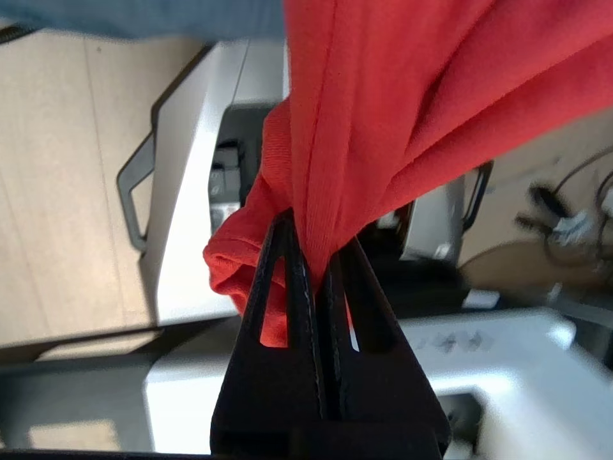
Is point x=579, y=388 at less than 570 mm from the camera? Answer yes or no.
Yes
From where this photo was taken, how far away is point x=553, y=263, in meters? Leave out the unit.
1.162
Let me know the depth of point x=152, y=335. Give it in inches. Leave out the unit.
10.7
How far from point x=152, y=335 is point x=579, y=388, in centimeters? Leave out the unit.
25.9
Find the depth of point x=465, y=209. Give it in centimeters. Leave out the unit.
74.7
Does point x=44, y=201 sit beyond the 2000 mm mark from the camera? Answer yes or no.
No
